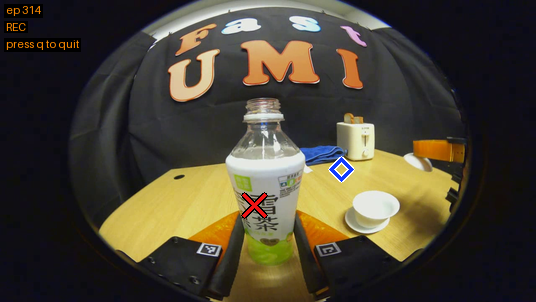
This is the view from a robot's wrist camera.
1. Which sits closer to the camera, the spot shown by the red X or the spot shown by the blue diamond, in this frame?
spot shown by the red X
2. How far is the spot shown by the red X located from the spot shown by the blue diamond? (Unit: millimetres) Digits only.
390
